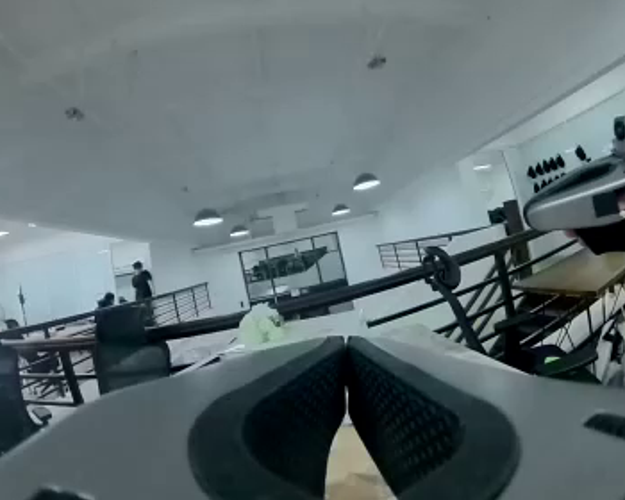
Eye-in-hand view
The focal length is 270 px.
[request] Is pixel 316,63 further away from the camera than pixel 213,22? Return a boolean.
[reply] True
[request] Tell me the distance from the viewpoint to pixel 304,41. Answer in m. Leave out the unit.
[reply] 2.59
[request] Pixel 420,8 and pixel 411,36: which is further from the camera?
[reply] pixel 411,36
